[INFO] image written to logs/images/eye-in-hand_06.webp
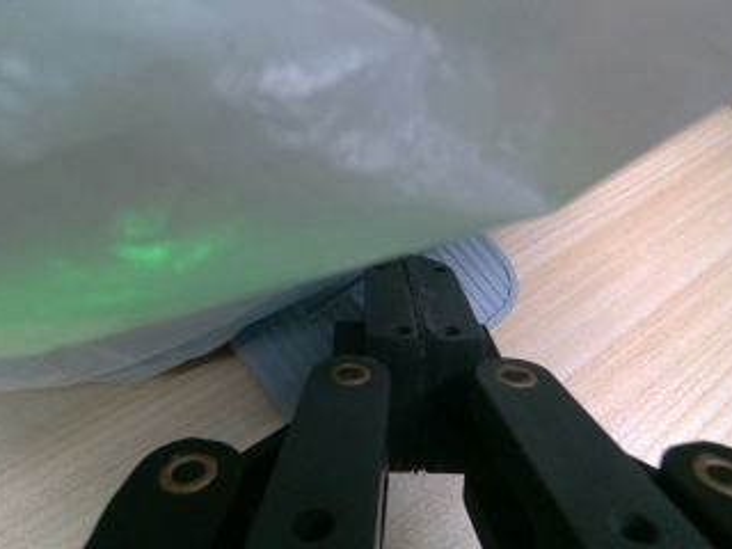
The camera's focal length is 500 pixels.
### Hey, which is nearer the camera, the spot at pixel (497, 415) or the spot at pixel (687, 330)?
The spot at pixel (497, 415).

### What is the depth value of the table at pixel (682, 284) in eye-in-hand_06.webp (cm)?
15.0 cm.

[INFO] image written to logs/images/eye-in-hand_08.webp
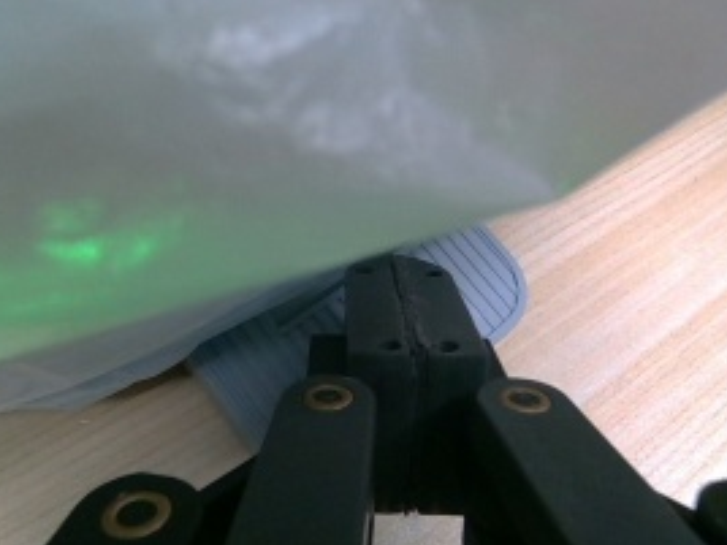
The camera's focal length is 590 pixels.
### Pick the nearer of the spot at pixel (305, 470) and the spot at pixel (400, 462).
The spot at pixel (305, 470).

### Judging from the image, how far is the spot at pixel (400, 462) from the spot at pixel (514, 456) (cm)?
2.3 cm.

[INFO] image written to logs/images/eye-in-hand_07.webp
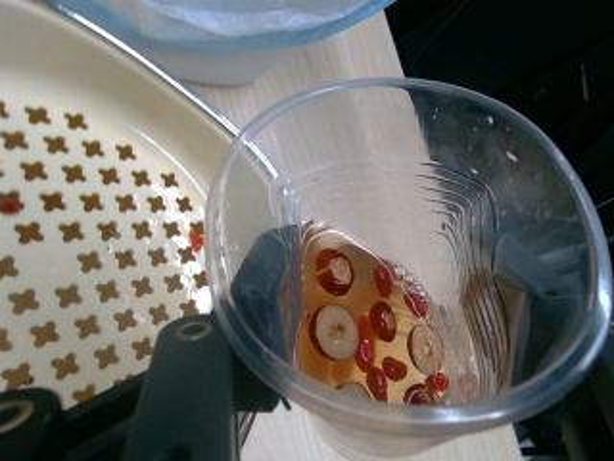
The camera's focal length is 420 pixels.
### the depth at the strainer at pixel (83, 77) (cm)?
15.2 cm.

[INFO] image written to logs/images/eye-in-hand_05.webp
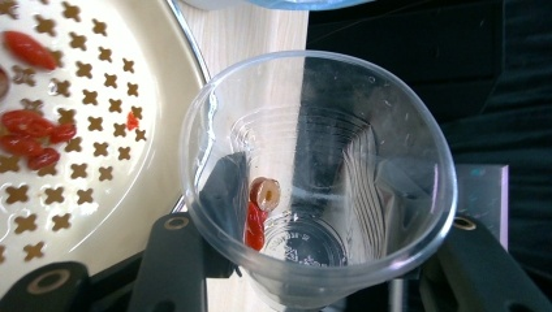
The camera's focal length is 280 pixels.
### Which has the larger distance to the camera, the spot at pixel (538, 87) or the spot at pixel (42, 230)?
The spot at pixel (538, 87).

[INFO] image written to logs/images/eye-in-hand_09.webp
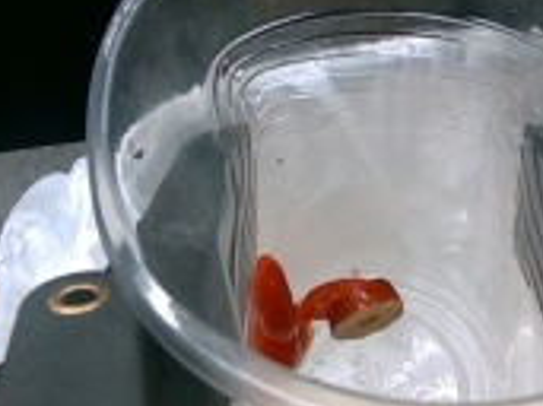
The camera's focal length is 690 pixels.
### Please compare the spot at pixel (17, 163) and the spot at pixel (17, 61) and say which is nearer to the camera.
The spot at pixel (17, 61).

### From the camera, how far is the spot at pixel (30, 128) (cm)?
113.5 cm.

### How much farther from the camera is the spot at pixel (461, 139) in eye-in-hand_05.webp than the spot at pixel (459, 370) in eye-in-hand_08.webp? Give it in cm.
176.9 cm.

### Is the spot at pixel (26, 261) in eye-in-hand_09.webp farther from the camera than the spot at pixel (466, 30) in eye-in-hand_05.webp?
No.

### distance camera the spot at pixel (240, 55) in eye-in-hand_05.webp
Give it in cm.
38.3 cm.

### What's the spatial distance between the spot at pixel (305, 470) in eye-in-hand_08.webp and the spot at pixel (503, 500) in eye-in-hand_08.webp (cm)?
2.2 cm.

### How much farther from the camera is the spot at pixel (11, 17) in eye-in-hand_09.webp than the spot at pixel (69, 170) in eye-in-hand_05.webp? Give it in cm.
82.7 cm.

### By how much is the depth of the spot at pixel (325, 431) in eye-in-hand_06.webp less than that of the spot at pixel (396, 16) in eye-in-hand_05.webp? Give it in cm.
137.3 cm.

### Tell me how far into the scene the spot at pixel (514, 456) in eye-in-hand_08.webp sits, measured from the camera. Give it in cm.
6.1 cm.

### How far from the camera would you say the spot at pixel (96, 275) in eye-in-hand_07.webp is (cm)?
14.3 cm.

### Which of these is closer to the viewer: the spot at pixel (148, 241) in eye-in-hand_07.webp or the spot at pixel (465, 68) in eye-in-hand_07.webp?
The spot at pixel (148, 241) in eye-in-hand_07.webp.

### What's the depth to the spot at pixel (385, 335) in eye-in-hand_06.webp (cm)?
7.9 cm.

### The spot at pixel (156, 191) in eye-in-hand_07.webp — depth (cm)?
16.6 cm.

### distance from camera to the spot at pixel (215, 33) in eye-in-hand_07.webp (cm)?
24.2 cm.

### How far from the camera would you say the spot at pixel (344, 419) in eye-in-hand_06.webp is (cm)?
6.3 cm.

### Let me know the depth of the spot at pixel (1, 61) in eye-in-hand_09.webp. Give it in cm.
101.0 cm.

